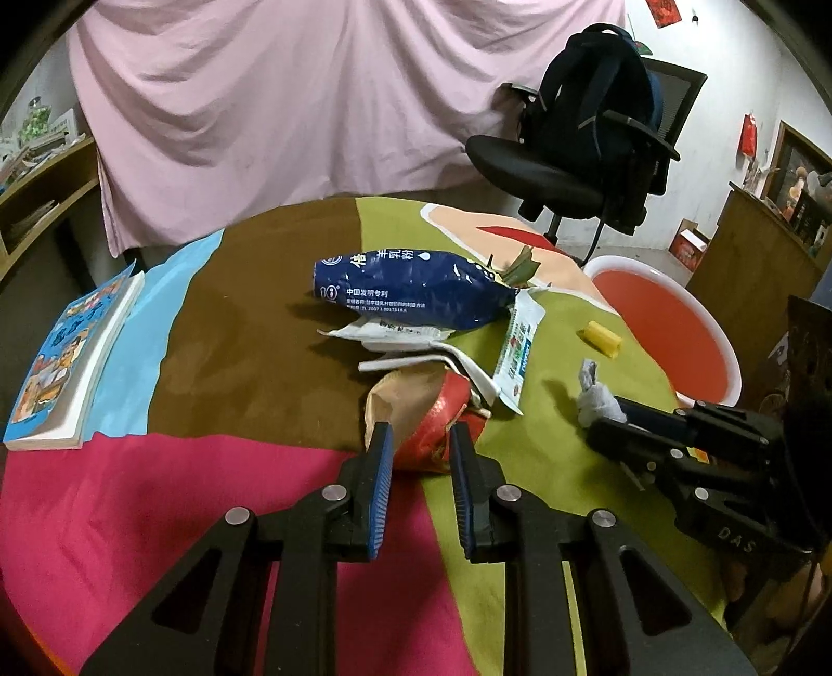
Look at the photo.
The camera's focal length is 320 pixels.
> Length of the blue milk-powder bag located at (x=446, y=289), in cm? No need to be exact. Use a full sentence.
The true length of the blue milk-powder bag located at (x=446, y=289), not its pixel size, is 12 cm.
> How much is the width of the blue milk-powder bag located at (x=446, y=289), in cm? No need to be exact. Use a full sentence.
The blue milk-powder bag located at (x=446, y=289) is roughly 4 cm across.
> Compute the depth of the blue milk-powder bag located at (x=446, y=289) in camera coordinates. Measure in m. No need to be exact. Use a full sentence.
In this image, the depth of the blue milk-powder bag located at (x=446, y=289) is roughly 0.18 m.
